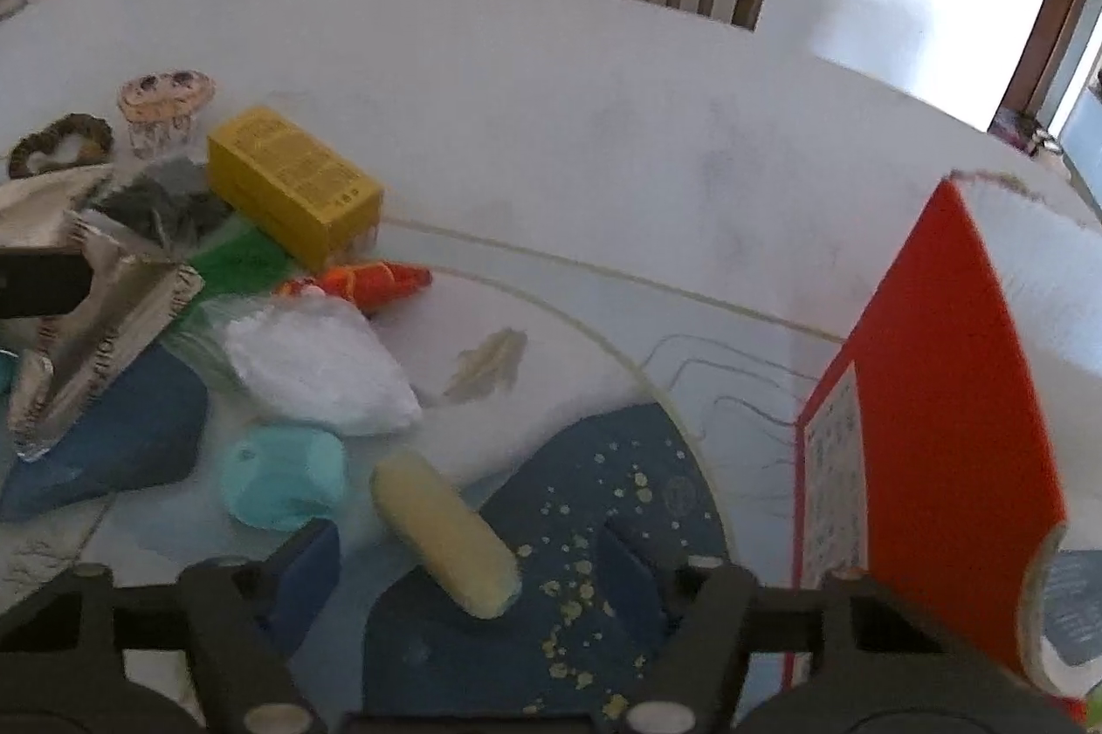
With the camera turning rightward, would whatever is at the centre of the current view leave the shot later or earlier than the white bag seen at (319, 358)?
Later
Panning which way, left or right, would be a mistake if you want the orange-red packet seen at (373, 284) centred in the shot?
Right
